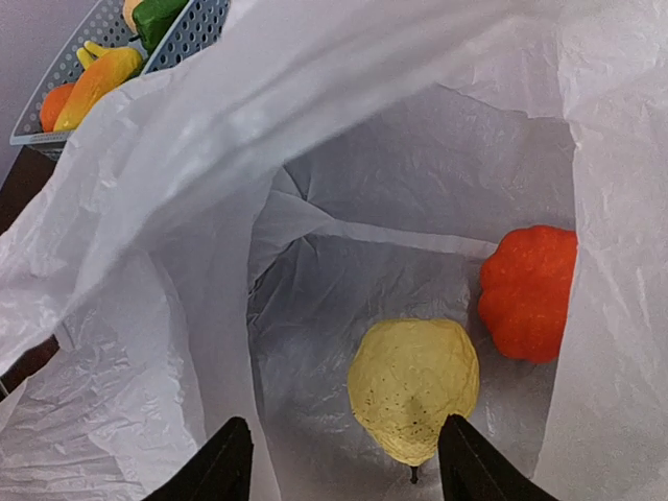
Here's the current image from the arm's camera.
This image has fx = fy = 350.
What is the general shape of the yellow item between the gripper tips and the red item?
Roughly round, tapering towards the bottom

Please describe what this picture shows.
The picture shows a view into an open white plastic bag with a yellow item and a red ribbed item inside, dark gripper tips at the bottom edge, and a grey basket of colourful produce-like items at the upper left.

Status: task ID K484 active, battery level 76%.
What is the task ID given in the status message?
K484

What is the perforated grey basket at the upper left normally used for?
Holding or storing items

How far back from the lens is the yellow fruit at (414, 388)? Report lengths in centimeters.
14.8

